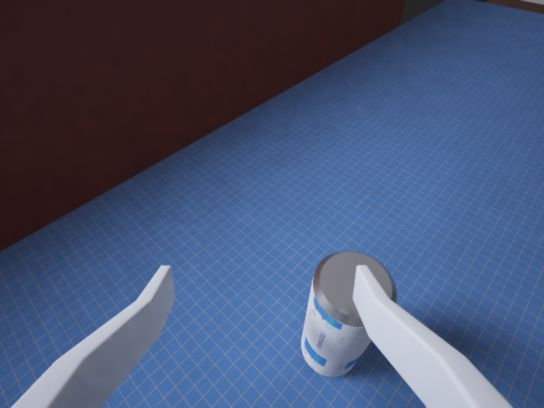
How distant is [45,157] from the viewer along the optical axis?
1.639ft

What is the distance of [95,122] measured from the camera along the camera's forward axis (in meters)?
0.529

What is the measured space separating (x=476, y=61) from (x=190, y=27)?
0.620 meters

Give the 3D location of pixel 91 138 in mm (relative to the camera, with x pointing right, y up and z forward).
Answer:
(-316, 115, 538)

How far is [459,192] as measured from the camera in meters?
0.426

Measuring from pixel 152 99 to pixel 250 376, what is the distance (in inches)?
20.20

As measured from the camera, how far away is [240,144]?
50.3cm

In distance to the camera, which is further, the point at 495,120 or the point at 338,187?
the point at 495,120

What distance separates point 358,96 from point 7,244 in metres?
0.685

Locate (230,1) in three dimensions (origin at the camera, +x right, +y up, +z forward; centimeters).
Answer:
(-8.0, 39.5, 59.8)

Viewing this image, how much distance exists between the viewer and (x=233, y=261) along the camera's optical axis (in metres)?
0.359

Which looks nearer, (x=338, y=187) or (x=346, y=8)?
(x=338, y=187)

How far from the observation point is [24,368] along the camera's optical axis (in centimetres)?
28.6

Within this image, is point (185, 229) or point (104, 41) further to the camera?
point (104, 41)

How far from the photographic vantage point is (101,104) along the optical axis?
52.1 centimetres

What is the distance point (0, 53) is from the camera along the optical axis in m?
0.396

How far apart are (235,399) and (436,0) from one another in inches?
67.50
